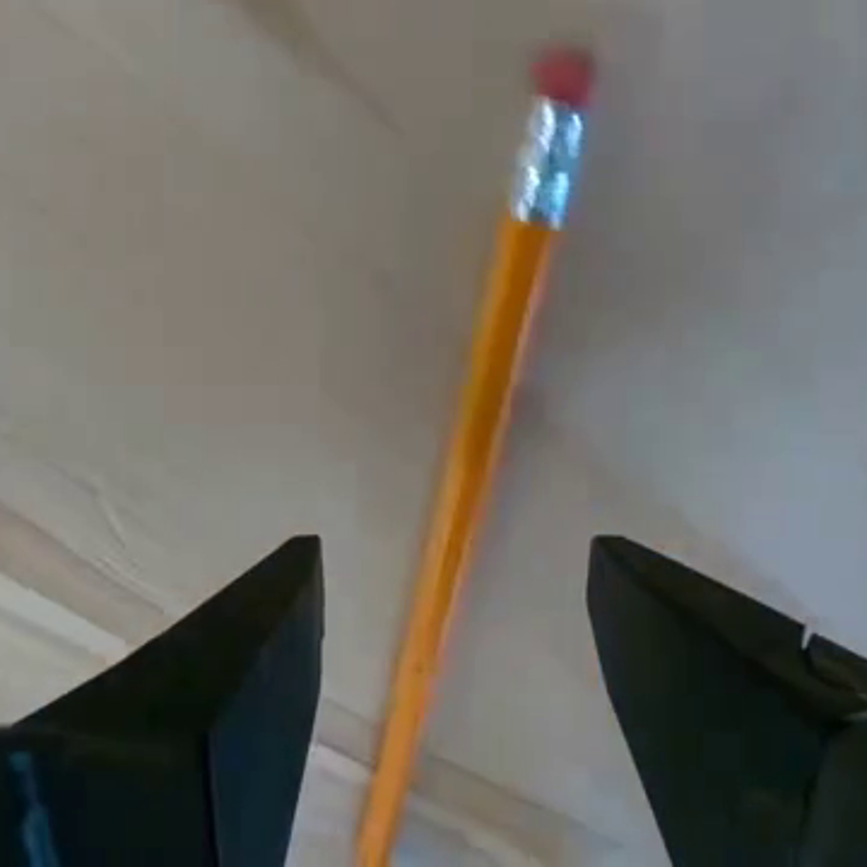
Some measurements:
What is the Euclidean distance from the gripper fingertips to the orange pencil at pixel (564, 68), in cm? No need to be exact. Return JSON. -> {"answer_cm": 7}
